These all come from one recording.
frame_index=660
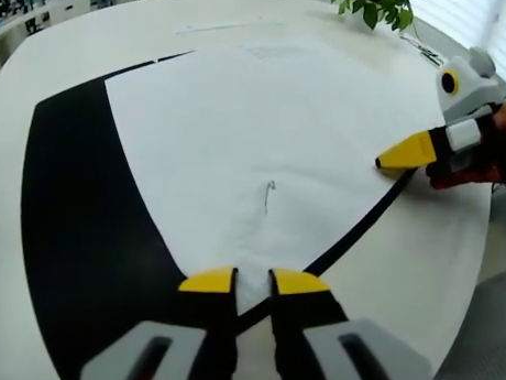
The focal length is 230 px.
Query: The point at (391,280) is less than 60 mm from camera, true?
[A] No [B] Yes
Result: A
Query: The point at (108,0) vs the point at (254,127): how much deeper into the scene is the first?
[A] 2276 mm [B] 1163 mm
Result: A
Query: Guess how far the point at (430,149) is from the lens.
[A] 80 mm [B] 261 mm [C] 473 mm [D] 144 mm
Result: D
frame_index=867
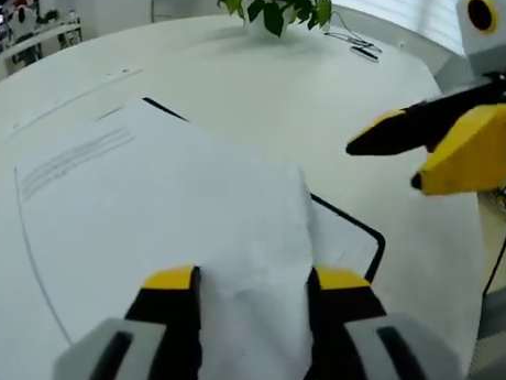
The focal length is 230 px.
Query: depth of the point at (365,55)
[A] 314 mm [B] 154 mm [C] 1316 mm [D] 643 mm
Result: D
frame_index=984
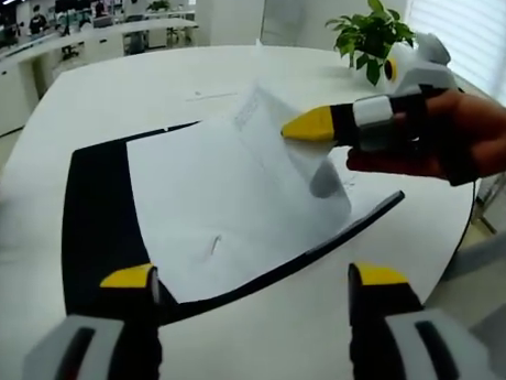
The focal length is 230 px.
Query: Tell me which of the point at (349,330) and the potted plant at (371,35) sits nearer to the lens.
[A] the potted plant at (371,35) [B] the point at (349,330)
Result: B
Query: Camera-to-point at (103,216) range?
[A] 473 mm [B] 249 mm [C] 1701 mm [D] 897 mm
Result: B
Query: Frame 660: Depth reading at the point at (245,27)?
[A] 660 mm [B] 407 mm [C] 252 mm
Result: B
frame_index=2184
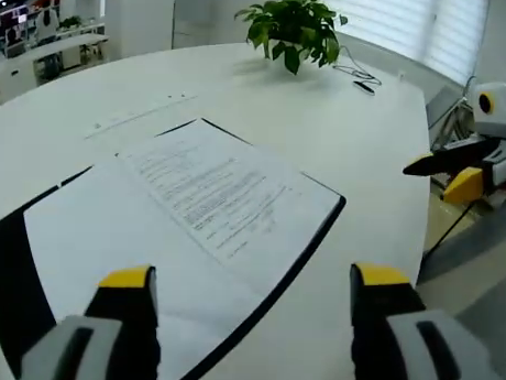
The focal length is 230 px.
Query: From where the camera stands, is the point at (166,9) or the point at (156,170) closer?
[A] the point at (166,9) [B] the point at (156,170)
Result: B
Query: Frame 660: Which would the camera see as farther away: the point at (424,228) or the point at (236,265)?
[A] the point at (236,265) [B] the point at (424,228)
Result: B
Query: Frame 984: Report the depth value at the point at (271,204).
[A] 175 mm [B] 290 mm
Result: B
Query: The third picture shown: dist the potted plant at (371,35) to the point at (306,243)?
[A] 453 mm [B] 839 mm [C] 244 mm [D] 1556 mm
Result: B
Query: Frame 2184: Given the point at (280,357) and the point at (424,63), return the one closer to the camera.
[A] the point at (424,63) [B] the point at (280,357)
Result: B
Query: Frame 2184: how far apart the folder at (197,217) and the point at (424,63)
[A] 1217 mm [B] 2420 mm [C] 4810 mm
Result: B
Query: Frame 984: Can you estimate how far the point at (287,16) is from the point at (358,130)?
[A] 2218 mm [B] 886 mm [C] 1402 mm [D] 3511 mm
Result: D
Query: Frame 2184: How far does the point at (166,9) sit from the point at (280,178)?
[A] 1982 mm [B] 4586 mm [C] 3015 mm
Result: C
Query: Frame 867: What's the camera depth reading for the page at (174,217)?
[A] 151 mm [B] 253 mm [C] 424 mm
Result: A
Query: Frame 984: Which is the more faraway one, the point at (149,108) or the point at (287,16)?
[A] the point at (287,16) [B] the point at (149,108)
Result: A
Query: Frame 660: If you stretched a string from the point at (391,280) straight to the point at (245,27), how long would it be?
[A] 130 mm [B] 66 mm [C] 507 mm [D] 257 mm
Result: C
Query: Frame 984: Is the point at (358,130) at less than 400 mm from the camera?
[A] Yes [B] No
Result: A
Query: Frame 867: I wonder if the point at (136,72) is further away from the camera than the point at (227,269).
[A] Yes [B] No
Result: A
